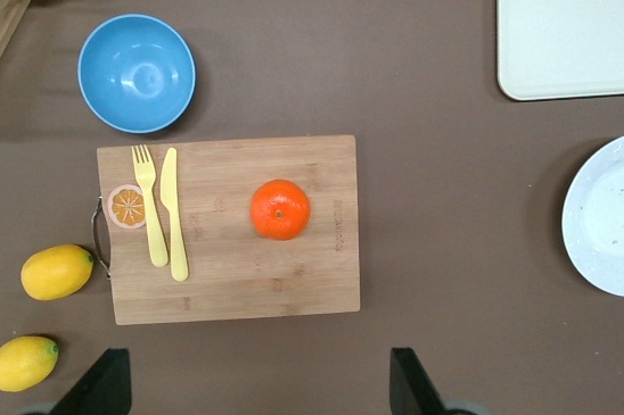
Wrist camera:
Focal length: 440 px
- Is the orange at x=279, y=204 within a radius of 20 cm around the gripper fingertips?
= No
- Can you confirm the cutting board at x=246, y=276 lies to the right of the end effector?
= No
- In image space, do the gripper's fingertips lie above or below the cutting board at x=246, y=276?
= Below
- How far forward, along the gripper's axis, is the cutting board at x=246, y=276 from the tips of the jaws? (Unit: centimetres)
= 41.3
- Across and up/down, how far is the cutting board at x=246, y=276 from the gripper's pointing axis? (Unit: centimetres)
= 4.7 to the left, 8.7 down
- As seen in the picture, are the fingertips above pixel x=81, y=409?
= Yes
